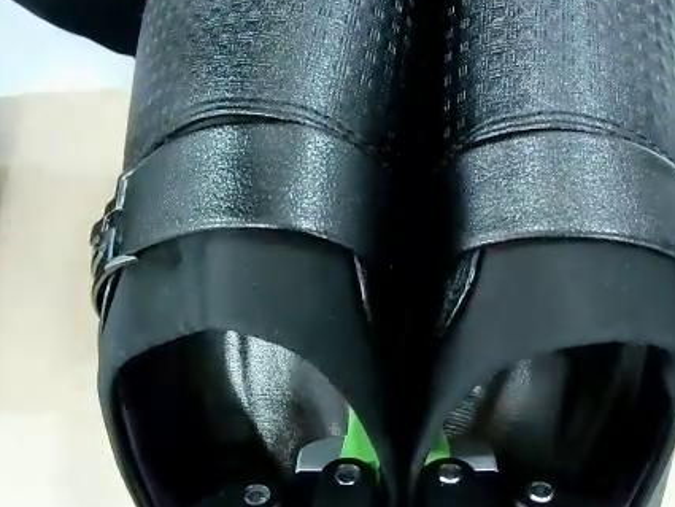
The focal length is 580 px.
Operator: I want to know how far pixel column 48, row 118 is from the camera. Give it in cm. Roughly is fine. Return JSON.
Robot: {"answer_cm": 32}
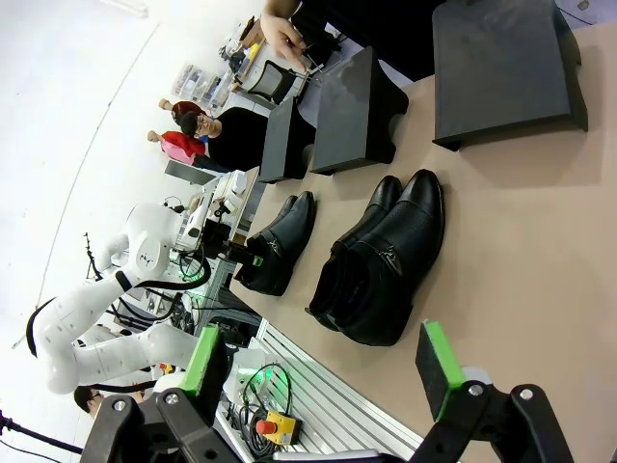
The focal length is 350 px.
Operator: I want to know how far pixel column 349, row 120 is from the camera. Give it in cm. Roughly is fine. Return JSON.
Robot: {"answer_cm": 67}
